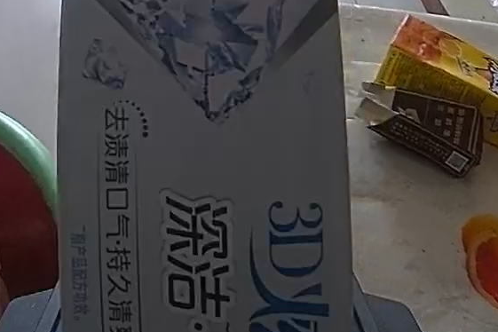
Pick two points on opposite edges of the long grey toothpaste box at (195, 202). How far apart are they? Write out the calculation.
Actual size ~ 4.7 cm
Endpoints: (59, 206), (349, 198)
Size in the image = sqrt((349 - 59)**2 + (206 - 198)**2) = 290 px
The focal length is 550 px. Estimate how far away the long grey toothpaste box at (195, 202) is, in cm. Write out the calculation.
Depth = focal length * actual size / size in the image = 550 * 4.7 / 290 = 8.9 cm
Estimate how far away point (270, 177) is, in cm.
8.6
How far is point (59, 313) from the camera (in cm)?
8.9
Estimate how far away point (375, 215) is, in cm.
30.3
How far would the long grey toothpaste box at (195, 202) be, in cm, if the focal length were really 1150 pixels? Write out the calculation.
Depth = focal length * actual size / size in the image = 1150 * 4.7 / 290 = 18.6 cm
